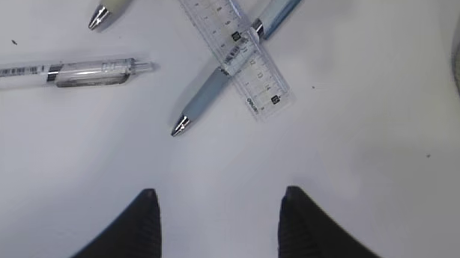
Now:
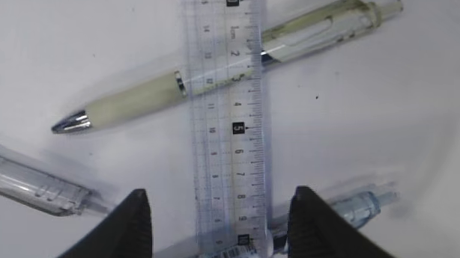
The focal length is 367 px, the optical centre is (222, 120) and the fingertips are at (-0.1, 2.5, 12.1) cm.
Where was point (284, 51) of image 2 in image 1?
out of view
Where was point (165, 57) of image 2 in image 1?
out of view
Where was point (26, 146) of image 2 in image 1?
[81, 50]
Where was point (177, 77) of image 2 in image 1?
out of view
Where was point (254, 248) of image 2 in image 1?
[245, 39]
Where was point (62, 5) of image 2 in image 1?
out of view
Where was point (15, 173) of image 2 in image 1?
[83, 67]
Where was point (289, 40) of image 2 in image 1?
out of view
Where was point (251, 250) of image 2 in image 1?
[244, 41]
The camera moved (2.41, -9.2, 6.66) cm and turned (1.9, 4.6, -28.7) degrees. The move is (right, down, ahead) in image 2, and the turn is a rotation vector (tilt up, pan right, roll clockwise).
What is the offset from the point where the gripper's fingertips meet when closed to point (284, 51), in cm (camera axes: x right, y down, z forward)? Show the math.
Same point in image 1: out of view, so can't triangulate
Depth by eye ≈ 14.9 cm
Right of the camera = (x - centre x) · depth / focal length = (284 - 222) · 14.9 / 367 = 2.5 cm
Down from the camera = (y - centre y) · depth / focal length = (51 - 120) · 14.9 / 367 = -2.8 cm
Offset = (right, down, depth) - fingertips = (2.5, -2.8, 14.9) - (-0.1, 2.5, 12.1) = (2.6, -5.3, 2.8) cm
Would the fingertips close on that exact spot? no
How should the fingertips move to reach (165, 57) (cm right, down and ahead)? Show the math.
Same point in image 1: out of view, so can't triangulate
Depth by eye ≈ 15.3 cm
Right of the camera = (x - centre x) · depth / focal length = (165 - 222) · 15.3 / 367 = -2.4 cm
Down from the camera = (y - centre y) · depth / focal length = (57 - 120) · 15.3 / 367 = -2.6 cm
Offset = (right, down, depth) - fingertips = (-2.4, -2.6, 15.3) - (-0.1, 2.5, 12.1) = (-2.3, -5.1, 3.2) cm
Would the fingertips close on that exact spot? no
